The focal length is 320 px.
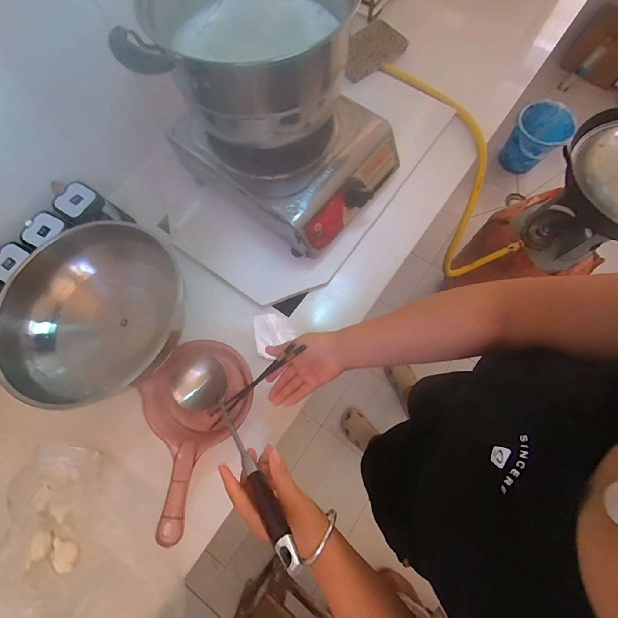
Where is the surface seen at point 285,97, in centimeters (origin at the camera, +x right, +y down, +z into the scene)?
(-3.7, -32.8, 49.9)

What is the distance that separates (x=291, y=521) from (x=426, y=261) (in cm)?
144.7

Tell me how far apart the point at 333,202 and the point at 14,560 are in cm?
67.4

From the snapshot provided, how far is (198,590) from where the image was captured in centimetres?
111.1

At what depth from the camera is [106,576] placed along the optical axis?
0.51 meters

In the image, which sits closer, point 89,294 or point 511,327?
point 511,327

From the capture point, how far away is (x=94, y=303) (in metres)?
0.51

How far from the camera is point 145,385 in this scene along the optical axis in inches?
19.64

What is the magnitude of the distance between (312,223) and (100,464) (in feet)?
1.76

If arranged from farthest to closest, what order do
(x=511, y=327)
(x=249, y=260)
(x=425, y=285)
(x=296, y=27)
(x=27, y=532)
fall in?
(x=425, y=285)
(x=249, y=260)
(x=296, y=27)
(x=27, y=532)
(x=511, y=327)

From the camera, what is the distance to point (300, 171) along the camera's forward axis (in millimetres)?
585

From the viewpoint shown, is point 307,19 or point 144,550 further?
point 307,19

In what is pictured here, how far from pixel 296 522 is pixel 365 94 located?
3.047 feet

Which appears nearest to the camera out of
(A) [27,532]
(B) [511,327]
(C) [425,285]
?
(B) [511,327]

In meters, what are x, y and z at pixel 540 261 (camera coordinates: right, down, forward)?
(0.721, -0.147, 1.001)

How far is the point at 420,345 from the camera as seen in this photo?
410 mm

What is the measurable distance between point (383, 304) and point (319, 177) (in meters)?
0.98

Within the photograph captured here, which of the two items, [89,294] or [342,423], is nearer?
[89,294]

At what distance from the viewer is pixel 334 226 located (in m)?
0.61

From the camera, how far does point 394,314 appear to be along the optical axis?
41.9cm

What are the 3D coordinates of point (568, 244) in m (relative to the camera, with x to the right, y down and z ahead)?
(0.766, -0.192, 0.952)

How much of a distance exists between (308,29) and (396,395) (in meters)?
1.14

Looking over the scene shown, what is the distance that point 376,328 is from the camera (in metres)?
0.43
